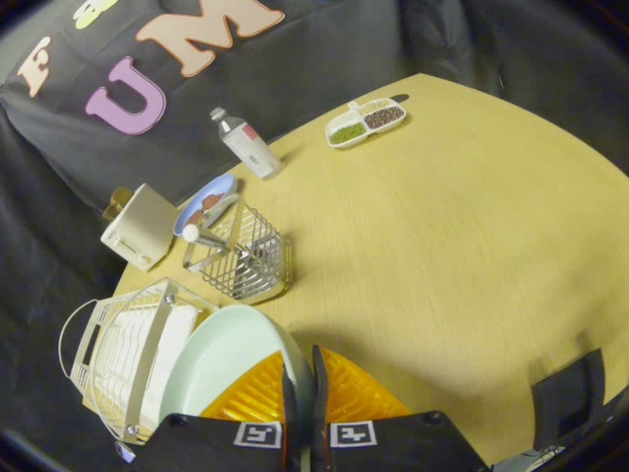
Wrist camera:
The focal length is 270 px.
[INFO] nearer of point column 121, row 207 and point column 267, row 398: point column 267, row 398
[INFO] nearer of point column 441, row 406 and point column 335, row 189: point column 441, row 406
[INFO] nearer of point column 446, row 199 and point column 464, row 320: point column 464, row 320
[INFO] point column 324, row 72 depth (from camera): 621mm
